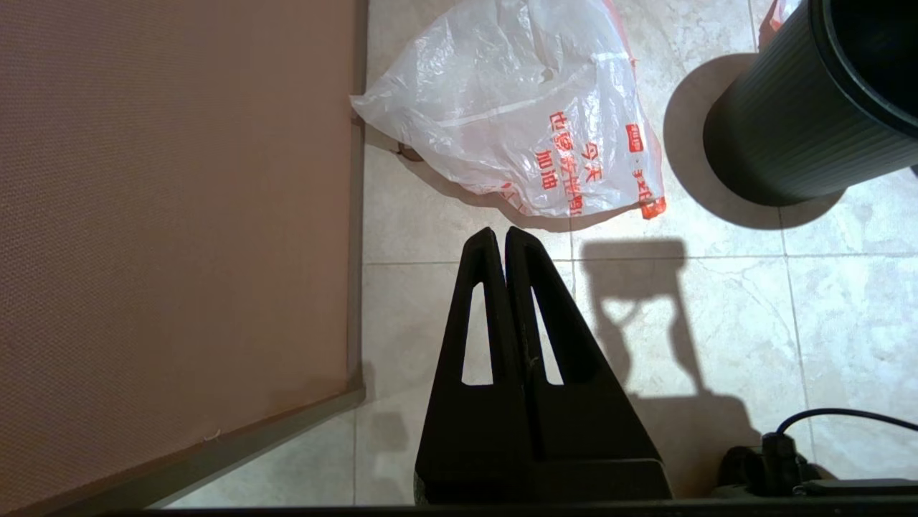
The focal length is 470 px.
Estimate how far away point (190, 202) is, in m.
0.315
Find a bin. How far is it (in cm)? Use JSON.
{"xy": [789, 136], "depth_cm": 52.0}
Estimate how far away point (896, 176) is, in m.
0.680
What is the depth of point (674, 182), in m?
0.689
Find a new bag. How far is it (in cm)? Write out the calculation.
Location: (517, 108)
Edge pixels: (354, 109), (642, 109)
Size in the image = 642 - 354 = 288 px
Real size ≈ 37.7 cm
Distance = focal length · real size / size in the image = 470 · 37.7 / 288 = 61.5 cm
